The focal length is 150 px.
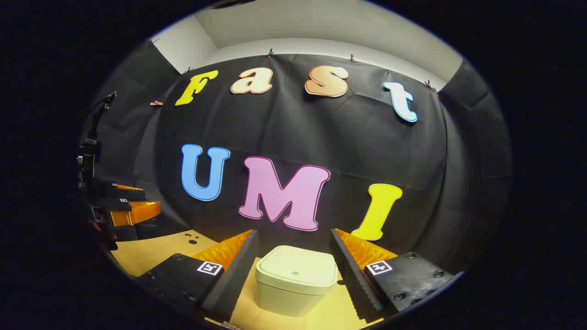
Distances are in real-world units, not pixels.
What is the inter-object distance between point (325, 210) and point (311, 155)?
0.723 feet

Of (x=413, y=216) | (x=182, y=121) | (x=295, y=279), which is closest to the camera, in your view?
(x=295, y=279)

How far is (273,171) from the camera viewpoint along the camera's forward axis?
0.509 metres

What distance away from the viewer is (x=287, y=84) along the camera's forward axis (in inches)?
20.42

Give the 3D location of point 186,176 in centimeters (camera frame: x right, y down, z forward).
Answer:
(-48.7, 3.5, 53.5)

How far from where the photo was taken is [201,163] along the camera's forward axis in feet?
1.823

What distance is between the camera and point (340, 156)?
489 mm

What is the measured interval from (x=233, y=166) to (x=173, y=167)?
318 millimetres

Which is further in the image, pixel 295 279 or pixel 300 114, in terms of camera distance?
pixel 300 114

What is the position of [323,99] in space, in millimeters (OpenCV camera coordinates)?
(112, -303, 492)

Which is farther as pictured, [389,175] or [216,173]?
[216,173]

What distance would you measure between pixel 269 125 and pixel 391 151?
0.475 metres

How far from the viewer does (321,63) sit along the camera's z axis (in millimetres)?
504

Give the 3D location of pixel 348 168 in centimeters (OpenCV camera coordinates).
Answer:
(18.9, -0.4, 48.5)

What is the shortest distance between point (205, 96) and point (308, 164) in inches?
24.58

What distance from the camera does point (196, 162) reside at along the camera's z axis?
0.549 m

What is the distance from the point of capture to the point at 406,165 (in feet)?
1.493

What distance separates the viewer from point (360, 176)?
47.7cm

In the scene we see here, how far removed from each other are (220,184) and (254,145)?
224 mm

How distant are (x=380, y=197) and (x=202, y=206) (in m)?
0.731

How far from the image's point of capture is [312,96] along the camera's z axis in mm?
498

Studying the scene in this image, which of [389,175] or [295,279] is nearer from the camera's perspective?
[295,279]

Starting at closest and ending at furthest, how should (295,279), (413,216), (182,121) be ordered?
(295,279) → (413,216) → (182,121)
